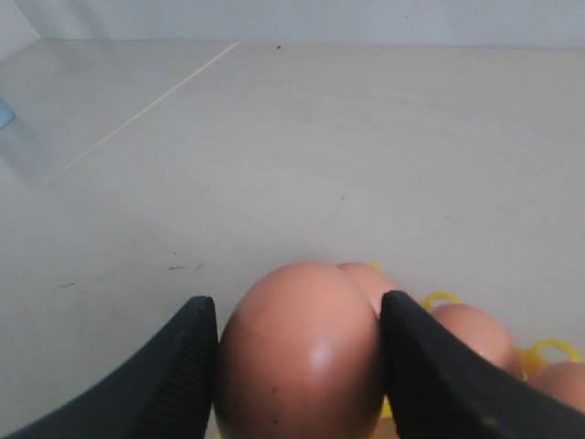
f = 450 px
### How far into the scene is pixel (66, 380), counting from the camera?
~0.329 m

### Compared to pixel (409, 128), how much farther from the lens is pixel (313, 101)?
~0.104 m

### Measure pixel (313, 101) to pixel (55, 171), straight line.
~0.394 m

